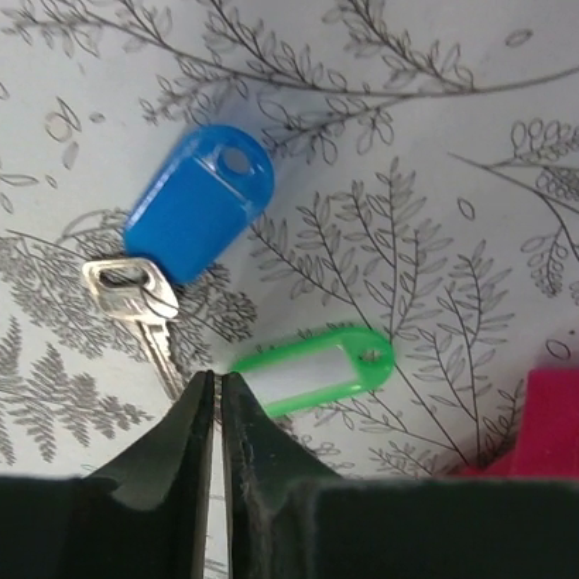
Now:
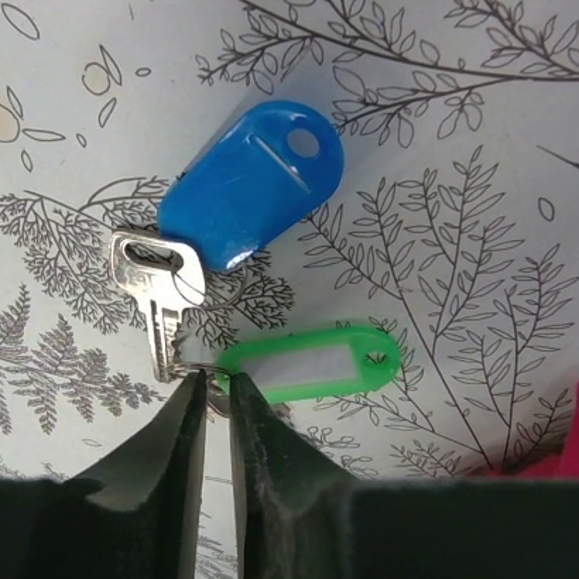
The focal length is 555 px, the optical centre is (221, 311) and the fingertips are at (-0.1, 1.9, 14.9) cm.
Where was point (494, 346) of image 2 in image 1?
[446, 342]
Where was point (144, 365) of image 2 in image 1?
[130, 386]
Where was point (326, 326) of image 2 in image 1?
[291, 336]
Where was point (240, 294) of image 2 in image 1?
[207, 310]
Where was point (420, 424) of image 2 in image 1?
[392, 425]
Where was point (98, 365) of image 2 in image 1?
[87, 389]
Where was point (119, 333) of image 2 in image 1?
[103, 357]
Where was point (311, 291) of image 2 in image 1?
[270, 303]
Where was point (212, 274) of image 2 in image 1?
[179, 293]
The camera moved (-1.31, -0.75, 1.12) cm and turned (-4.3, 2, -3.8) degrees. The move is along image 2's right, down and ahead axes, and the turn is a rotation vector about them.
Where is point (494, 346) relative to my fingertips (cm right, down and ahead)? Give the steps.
Same point in image 1: (446, 342)
Lens distortion: small
With the camera's turn undone = (446, 342) rotated by (4.3, -2, 3.8) degrees = (422, 314)
Disparity in x = 422 − 494 = -72 px
Pixels from centre = 422 − 221 = 201 px
Depth = (focal length × move right − pixels from centre × move ahead) / disparity = (555 × (-1.31) − 201 × 1.12) / (-72) = (-727.05 − 225.12) / (-72) = -952.17 / (-72) = 13.2 cm
Right of the camera = (x − centre x) × depth / focal length = (494 − 221) × 13.2 / 555 = 6.5 cm
Down from the camera = (y − centre y) × depth / focal length = (346 − 311) × 13.2 / 555 = 0.8 cm
Offset = (right, down, depth) − fingertips = (6.5, 0.8, 13.2) − (-0.1, 1.9, 14.9) = (6.6, -1.1, -1.7) cm
Is that point where the fingertips would close? no
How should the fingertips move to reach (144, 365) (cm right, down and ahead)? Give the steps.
Same point in image 1: (130, 386)
Lens distortion: small
With the camera's turn undone = (130, 386) rotated by (4.3, -2, 3.8) degrees = (107, 337)
Disparity in x = 107 − 144 = -37 px
Pixels from centre = 107 − 221 = -114 px
Depth = (focal length × move right − pixels from centre × move ahead) / disparity = (555 × (-1.31) − (-114) × 1.12) / (-37) = (-727.05 − (-127.68)) / (-37) = -599.37 / (-37) = 16.2 cm
Right of the camera = (x − centre x) × depth / focal length = (144 − 221) × 16.2 / 555 = -2.2 cm
Down from the camera = (y − centre y) × depth / focal length = (365 − 311) × 16.2 / 555 = 1.6 cm
Offset = (right, down, depth) − fingertips = (-2.2, 1.6, 16.2) − (-0.1, 1.9, 14.9) = (-2.1, -0.3, 1.3) cm
Is that point where the fingertips would close? maybe
